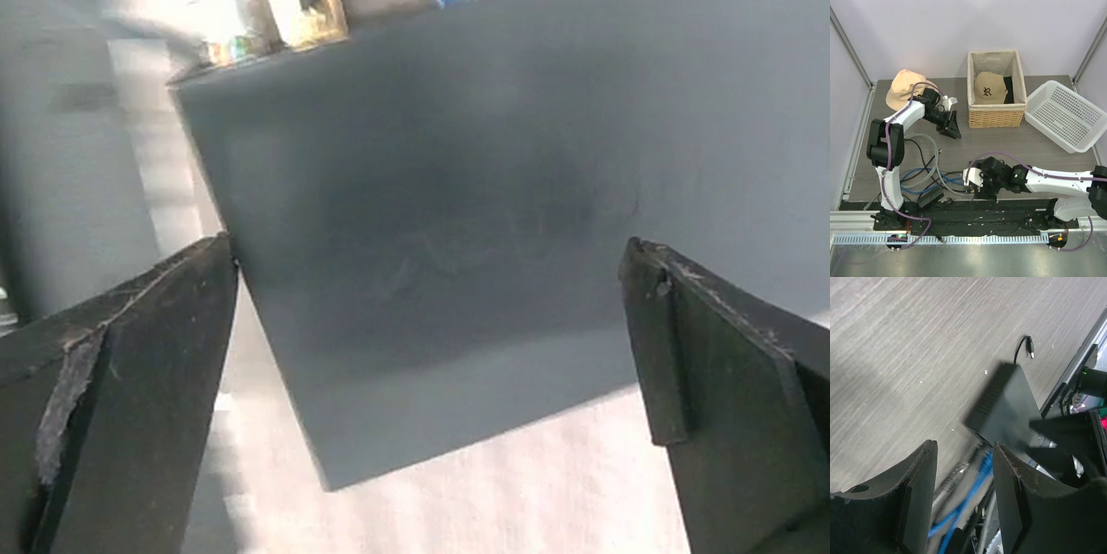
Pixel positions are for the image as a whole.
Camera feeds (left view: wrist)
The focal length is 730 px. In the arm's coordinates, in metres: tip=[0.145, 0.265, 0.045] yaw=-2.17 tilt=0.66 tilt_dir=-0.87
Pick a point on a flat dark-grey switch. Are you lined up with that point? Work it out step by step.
Flat dark-grey switch: pixel (593, 99)
Where the gripper would land if lowered vertically: (427, 248)
Error right in the picture: about 0.035 m
Error up in the picture: about 0.031 m
Picture right, in the arm's axes = (cos(yaw), sin(yaw)) = (cos(-2.17), sin(-2.17)) = (-0.564, -0.826)
Picture up, in the arm's axes = (-sin(yaw), cos(yaw)) = (0.826, -0.564)
Move = error right * picture right + error up * picture up = 0.035 * (-0.564, -0.826) + 0.031 * (0.826, -0.564) = (0.006, -0.046) m
Goal = tip + move = (0.145, 0.265) + (0.006, -0.046) = (0.151, 0.219) m
Distance to move = sqrt(0.006^2 + (-0.046)^2) = 0.046 m
Lined up (within 0.02 m)? 0.046 >= 0.02, so no
